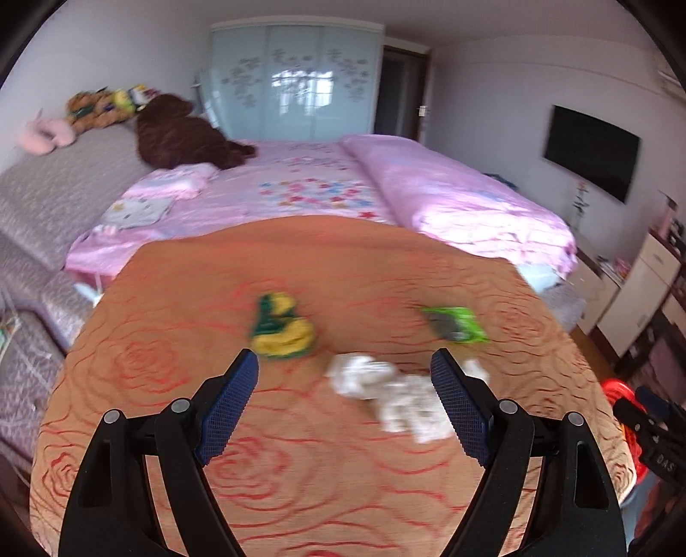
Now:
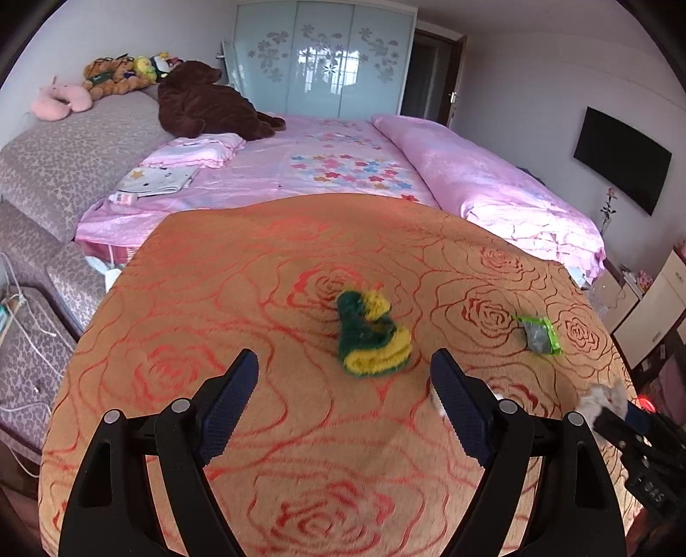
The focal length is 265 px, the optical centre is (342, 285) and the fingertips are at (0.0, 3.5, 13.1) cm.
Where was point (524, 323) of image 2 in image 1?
[439, 314]
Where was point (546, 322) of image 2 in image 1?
[462, 312]
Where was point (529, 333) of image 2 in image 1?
[444, 323]
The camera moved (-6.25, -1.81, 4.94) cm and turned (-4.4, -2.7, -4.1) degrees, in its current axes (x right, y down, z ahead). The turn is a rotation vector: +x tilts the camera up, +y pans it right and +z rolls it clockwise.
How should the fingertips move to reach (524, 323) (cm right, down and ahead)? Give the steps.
In image 1: (439, 314)
Lens distortion: too large to triangulate
Estimated depth ≈ 19.6 cm
Right of the camera ≈ 16.3 cm
Down from the camera ≈ 3.4 cm
From the fingertips = (right, down, depth) − fingertips = (16.3, 3.4, 19.6) − (0.0, 3.5, 13.1) = (16.3, -0.1, 6.5) cm
Between the fingers? no
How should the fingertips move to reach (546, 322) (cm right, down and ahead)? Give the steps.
In image 1: (462, 312)
Lens distortion: too large to triangulate
Estimated depth ≈ 18.3 cm
Right of the camera ≈ 18.1 cm
Down from the camera ≈ 3.3 cm
From the fingertips = (right, down, depth) − fingertips = (18.1, 3.3, 18.3) − (0.0, 3.5, 13.1) = (18.1, -0.2, 5.2) cm
Between the fingers? no
